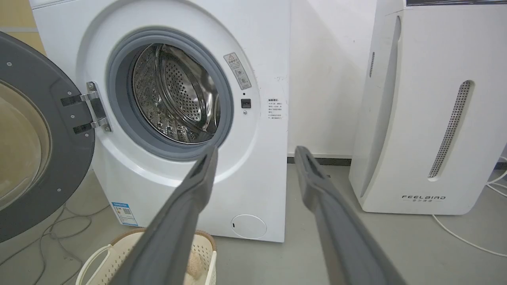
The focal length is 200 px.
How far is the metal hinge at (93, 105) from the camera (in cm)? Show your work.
Actual size ≈ 11.6 cm
Edge pixels: (86, 84), (100, 126)
Size in pixels = sqrt((100 - 86)^2 + (126 - 84)^2) = 44 px
Distance = focal length * actual size / size in pixels = 200 * 11.6 / 44 = 52.7 cm
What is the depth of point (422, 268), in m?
0.537
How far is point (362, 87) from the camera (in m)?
0.844
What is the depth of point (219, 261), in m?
0.603
